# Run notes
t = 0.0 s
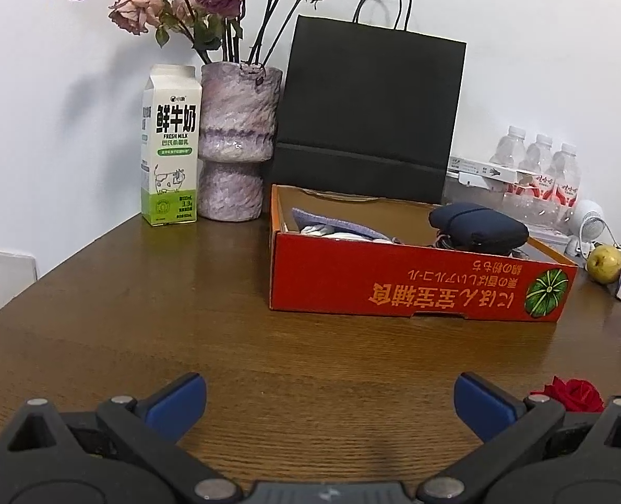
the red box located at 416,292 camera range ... 13.3 inches
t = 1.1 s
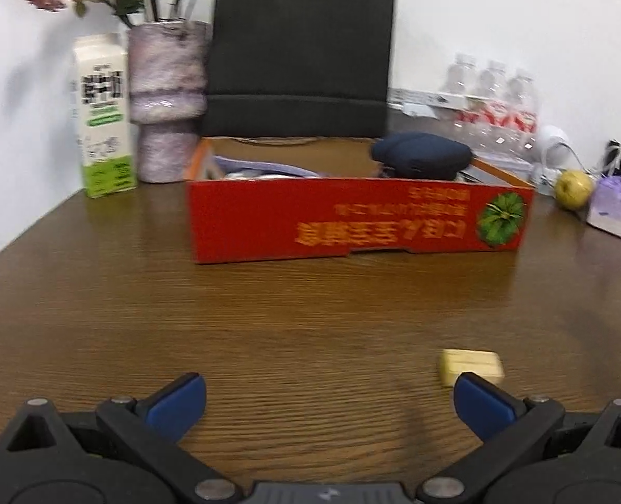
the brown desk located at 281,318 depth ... 9.8 inches
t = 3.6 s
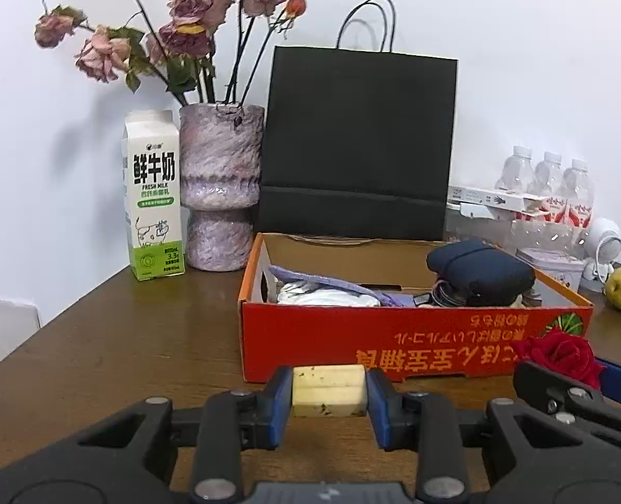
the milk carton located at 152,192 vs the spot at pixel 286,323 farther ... the milk carton located at 152,192
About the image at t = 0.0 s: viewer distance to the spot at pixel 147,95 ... 19.0 inches
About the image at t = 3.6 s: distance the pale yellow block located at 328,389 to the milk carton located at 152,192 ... 17.1 inches
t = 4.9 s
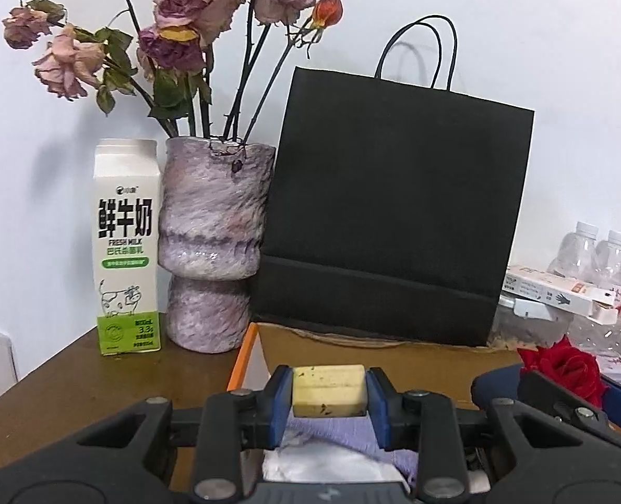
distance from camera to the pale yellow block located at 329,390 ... 5.1 inches
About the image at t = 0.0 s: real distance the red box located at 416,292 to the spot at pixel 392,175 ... 10.3 inches
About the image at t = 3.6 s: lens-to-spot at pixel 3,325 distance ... 29.3 inches
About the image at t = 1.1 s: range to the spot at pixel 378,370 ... 8.2 inches
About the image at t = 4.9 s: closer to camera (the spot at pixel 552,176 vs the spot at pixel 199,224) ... the spot at pixel 199,224
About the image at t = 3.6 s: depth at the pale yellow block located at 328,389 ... 5.2 inches
